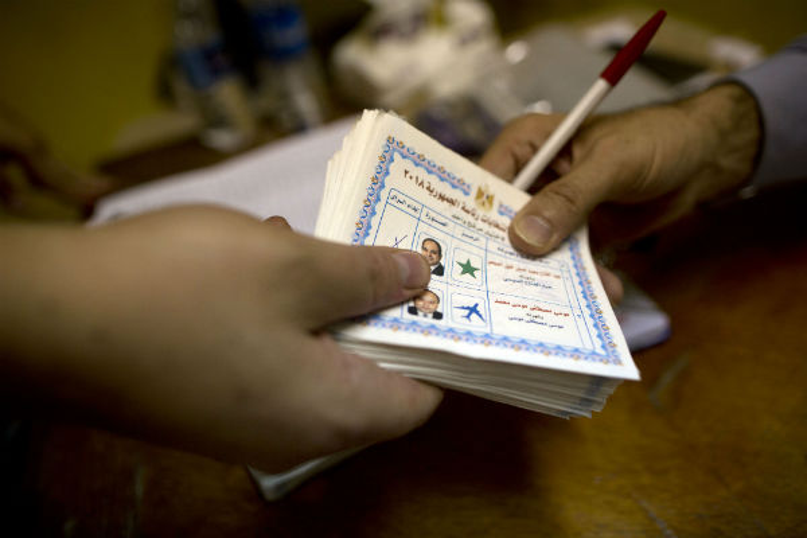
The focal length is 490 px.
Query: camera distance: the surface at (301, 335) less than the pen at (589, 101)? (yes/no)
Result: Yes.
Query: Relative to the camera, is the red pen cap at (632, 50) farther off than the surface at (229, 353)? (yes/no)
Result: Yes.
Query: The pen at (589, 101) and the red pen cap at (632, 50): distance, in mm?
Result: 26 mm.
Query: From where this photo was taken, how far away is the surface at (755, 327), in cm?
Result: 21.3 cm.
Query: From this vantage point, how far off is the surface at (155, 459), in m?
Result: 0.194 m.
